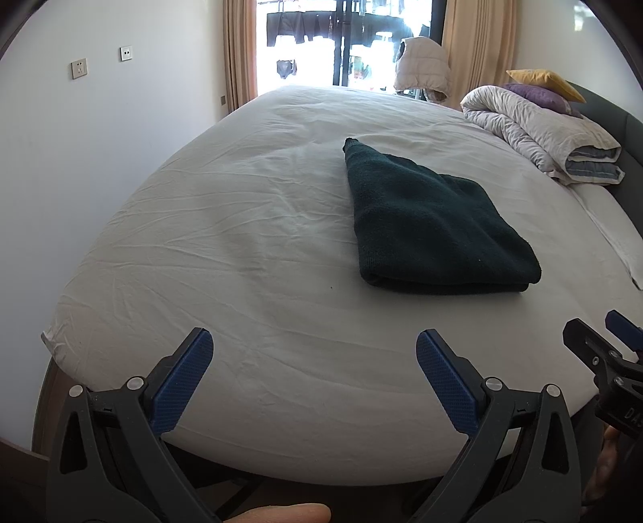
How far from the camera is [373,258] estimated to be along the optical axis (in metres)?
0.240

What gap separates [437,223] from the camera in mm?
275

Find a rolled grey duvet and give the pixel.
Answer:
[547,133]

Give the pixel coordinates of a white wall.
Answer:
(100, 133)

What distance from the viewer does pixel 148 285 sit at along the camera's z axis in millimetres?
252

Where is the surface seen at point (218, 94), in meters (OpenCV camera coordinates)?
(-0.875, -1.491, 1.806)

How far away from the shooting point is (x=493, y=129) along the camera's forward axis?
101.7cm

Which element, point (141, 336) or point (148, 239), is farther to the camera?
point (148, 239)

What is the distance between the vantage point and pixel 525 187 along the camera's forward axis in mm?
533

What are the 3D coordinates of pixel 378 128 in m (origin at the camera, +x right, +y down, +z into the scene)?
(0.192, -0.392, 0.670)

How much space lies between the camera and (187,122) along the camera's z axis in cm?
147.0

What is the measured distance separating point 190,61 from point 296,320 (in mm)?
2038

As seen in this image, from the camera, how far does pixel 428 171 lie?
0.396m

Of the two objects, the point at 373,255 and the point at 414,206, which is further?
the point at 414,206

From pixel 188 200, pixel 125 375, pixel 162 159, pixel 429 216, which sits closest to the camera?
pixel 125 375

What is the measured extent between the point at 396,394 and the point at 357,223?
0.188 metres

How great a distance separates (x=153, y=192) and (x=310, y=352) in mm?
406

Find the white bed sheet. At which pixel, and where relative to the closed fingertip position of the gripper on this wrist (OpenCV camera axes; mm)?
[248, 241], offset (-82, -56, 177)

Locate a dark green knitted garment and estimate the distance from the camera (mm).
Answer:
(434, 225), 271 mm

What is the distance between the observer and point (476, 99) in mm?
1061

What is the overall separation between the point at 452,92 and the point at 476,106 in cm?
96.7
